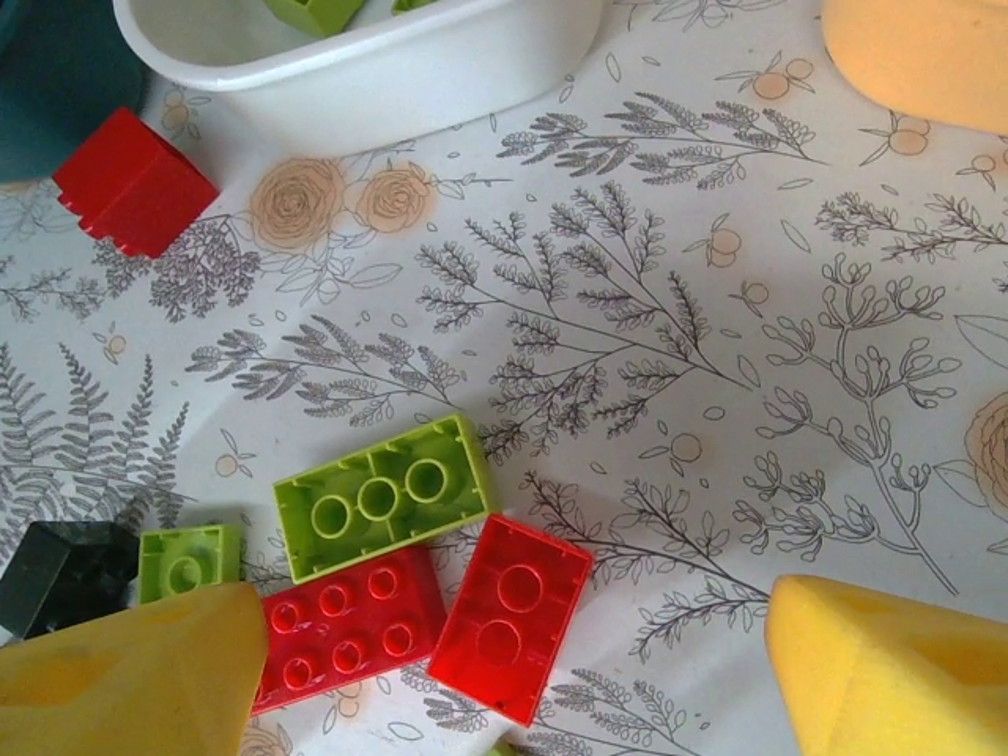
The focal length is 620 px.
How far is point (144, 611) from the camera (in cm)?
8.1
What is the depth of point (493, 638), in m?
0.169
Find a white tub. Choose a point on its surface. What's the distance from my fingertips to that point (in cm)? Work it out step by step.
Where the fingertips would meet: pixel (516, 611), depth: about 9.3 cm
White tub: pixel (429, 70), depth: about 18.9 cm
Forward = object depth - fingertip depth = 18.9 - 9.3 = 9.6 cm
Right of the fingertips: about -2.6 cm
Down from the fingertips: about -13.0 cm
Distance = sqrt(forward^2 + right^2 + down^2) = sqrt(9.6^2 + (-2.6)^2 + (-13.0)^2) = 16.4 cm
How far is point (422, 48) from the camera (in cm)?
17.7
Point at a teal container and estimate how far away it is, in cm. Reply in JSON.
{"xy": [71, 70], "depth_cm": 22.8}
